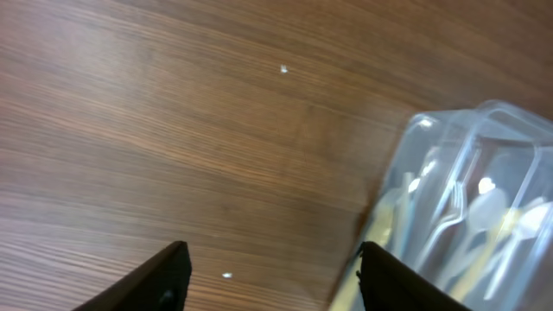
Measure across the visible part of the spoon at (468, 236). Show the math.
Physical span ~ 15.0 cm
Opposite edges: (436, 281), (501, 190)
Apparent span = sqrt((501 - 436)**2 + (281 - 190)**2) = 112 px
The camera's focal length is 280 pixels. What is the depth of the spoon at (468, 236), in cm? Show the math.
Distance = focal length * physical span / apparent span = 280 * 15.0 / 112 = 37.5 cm
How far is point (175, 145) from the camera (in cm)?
29.1
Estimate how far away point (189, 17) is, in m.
0.272
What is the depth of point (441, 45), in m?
0.322
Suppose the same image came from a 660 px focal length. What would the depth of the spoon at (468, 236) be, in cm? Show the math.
Distance = focal length * physical span / apparent span = 660 * 15.0 / 112 = 88.4 cm
